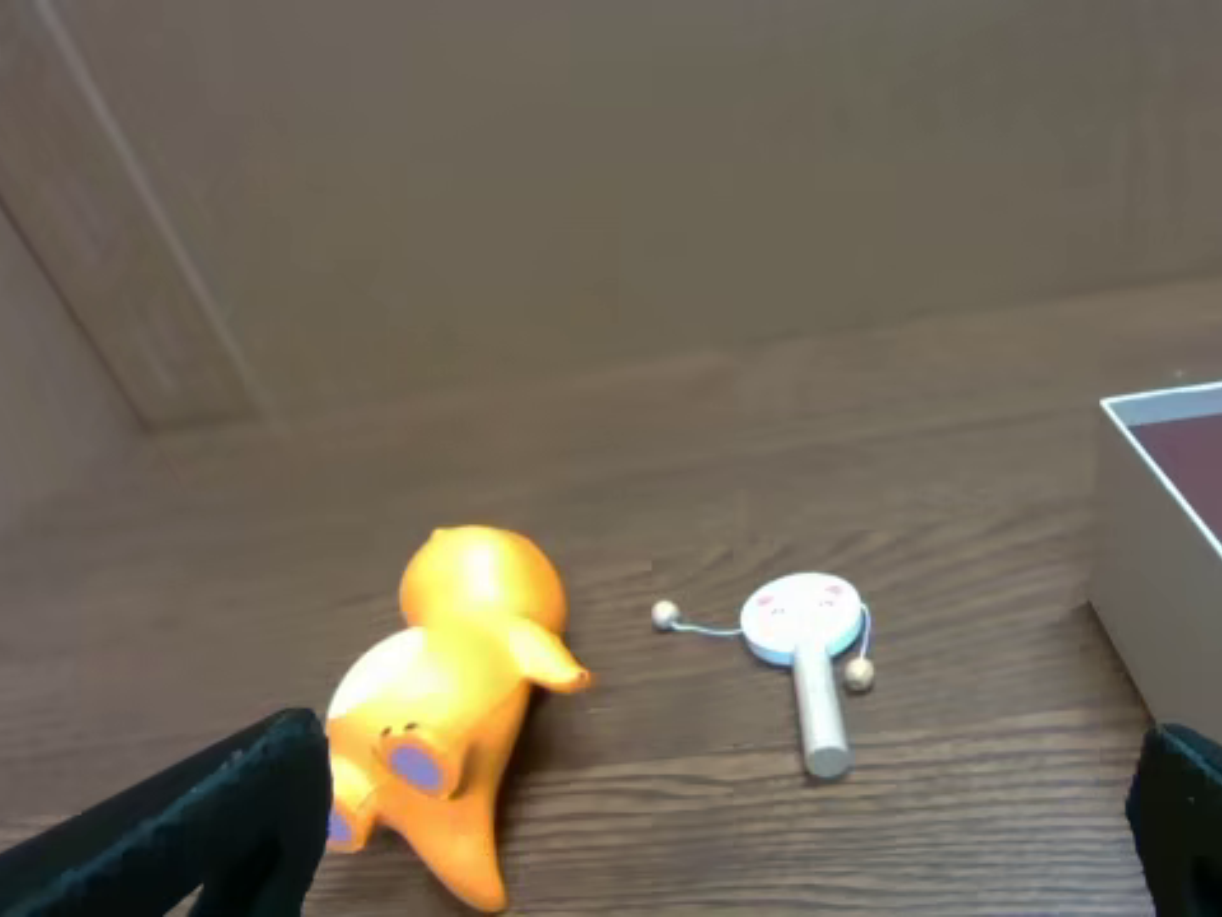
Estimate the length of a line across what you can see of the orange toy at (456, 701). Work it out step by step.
Real size ≈ 11.1 cm
Endpoints: (405, 837), (519, 537)
Size in the image = sqrt((519 - 405)^2 + (837 - 537)^2) = 321 px
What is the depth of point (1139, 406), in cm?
27.9
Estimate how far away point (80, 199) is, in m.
0.56
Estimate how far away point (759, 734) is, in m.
0.30
